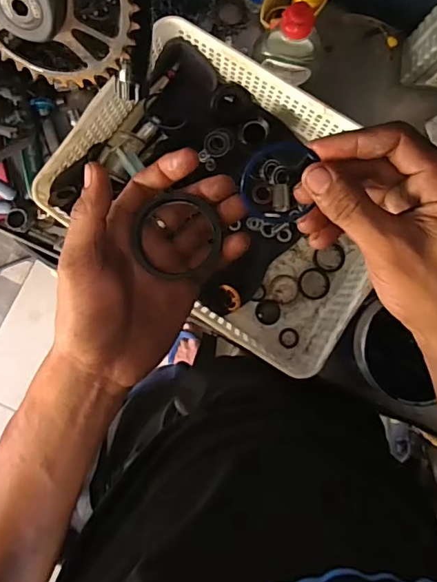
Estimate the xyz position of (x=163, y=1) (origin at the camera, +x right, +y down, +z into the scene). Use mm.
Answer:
(-65, -338, 529)

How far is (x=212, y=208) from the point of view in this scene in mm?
330

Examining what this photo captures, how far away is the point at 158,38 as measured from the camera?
499 mm

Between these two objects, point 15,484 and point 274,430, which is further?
point 274,430

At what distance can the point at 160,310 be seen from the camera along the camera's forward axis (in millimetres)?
339

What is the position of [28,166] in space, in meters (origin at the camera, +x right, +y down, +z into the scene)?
(-0.208, -0.138, 0.528)

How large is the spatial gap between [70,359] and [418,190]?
0.735 ft

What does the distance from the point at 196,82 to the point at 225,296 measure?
24.6 centimetres

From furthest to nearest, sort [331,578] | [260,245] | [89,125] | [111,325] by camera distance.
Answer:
[260,245]
[89,125]
[111,325]
[331,578]

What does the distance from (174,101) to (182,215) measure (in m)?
0.254

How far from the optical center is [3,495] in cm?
34.4

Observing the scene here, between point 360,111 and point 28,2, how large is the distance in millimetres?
445

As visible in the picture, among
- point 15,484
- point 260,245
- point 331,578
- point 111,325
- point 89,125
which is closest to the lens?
point 331,578

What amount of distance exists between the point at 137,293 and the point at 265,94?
300 mm

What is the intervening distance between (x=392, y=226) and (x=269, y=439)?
0.616ft

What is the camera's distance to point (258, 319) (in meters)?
0.553

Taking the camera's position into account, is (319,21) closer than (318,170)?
No

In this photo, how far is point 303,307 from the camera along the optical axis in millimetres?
559

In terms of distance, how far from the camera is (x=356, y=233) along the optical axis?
26.9 centimetres

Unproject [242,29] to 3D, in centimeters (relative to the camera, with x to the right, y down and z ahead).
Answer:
(2.9, -31.9, 55.9)

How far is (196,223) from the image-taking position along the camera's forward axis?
0.353 m

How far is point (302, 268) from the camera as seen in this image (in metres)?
0.559

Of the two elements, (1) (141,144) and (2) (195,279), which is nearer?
(2) (195,279)
